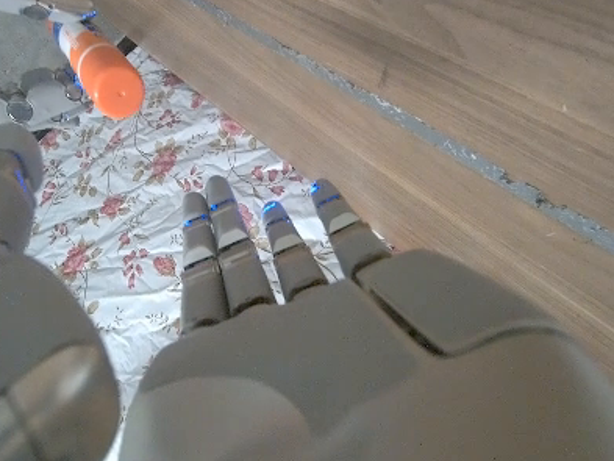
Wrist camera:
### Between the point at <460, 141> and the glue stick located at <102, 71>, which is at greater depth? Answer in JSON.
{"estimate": "point at <460, 141>"}

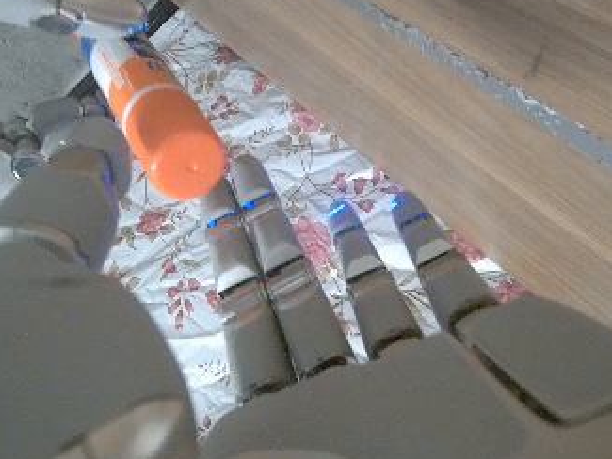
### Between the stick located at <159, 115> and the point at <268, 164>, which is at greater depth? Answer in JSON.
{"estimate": "point at <268, 164>"}

